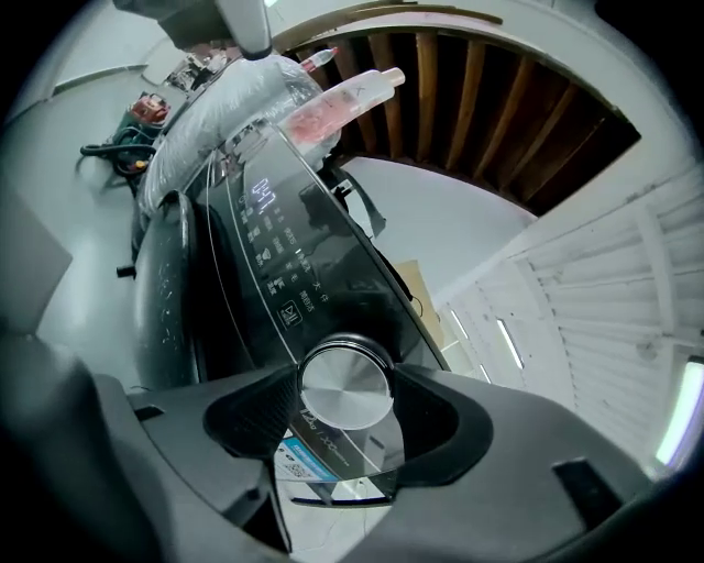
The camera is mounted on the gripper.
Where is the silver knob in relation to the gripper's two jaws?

Between the two jaws

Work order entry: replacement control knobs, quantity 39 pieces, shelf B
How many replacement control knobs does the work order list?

The work order lists 39 pieces.

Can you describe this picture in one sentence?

A fisheye view over a dark gripper shows its jaws around the round silver knob of a washing machine with a lit display, with bottles on top and a wooden-slatted structure in the background.

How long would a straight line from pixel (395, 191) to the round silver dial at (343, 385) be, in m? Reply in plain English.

I'd say 1.75 m.

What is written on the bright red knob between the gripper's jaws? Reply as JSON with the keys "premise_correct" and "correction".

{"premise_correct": false, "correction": "The knob between the jaws is silver, not red, and no writing can be seen on its face."}

